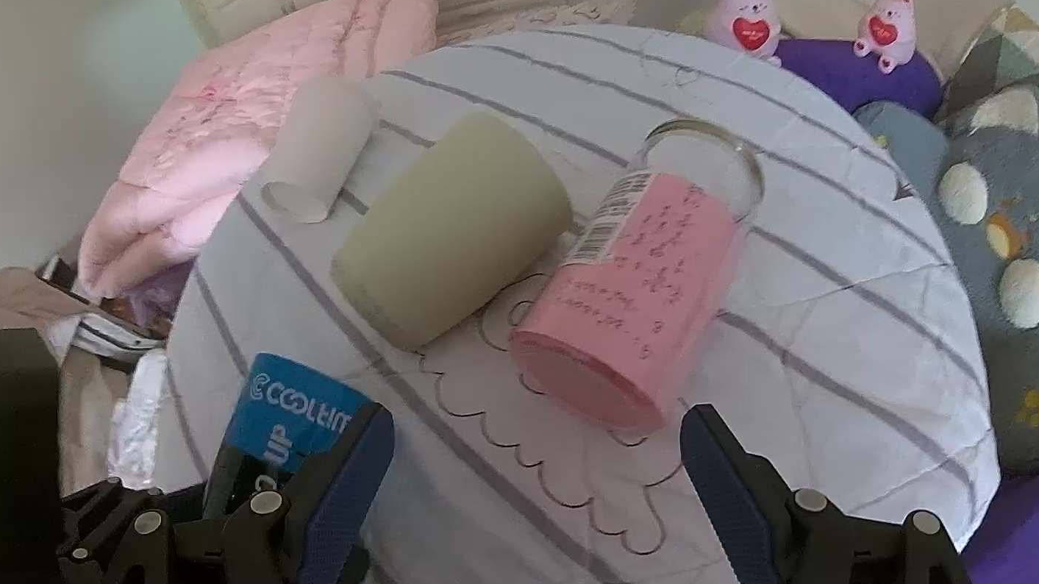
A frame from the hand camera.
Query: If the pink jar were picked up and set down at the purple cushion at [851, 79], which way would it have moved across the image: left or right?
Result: right
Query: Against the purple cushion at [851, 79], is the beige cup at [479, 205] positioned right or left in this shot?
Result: left
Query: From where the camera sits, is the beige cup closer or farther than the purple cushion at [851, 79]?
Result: closer
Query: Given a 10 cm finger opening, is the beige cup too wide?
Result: Nope.
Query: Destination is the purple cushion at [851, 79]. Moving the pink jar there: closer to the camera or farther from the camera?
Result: farther
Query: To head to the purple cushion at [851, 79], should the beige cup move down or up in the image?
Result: up
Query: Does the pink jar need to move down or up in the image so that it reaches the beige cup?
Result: up
